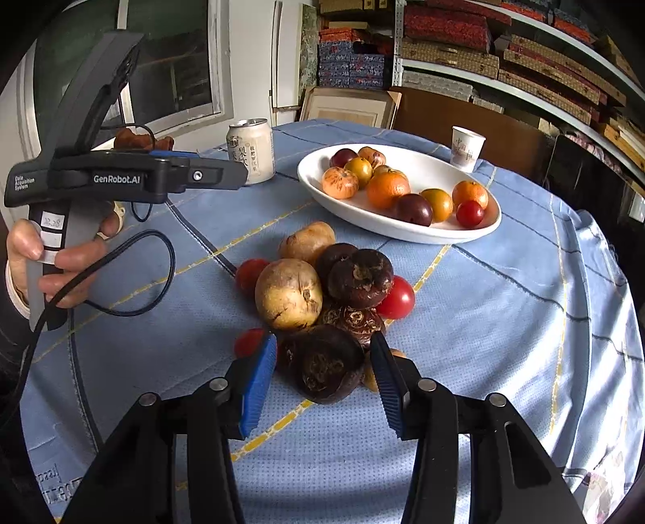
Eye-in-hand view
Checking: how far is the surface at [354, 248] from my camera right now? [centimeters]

The surface at [354, 248] sits 17.4 cm from the camera.

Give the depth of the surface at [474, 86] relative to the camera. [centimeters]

Along the camera's viewing axis, the surface at [474, 86] is 84.1 cm out.

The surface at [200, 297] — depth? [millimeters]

The camera is separated from the surface at [200, 297] by 180 mm.

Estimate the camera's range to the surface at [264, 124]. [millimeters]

In this image, the depth of the surface at [264, 124] is roughly 279 mm.

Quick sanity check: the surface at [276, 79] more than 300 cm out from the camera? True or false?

False.

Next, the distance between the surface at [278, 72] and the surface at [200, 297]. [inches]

Measured in 3D, the distance from the surface at [278, 72] to the surface at [200, 297] is 64.7 in.

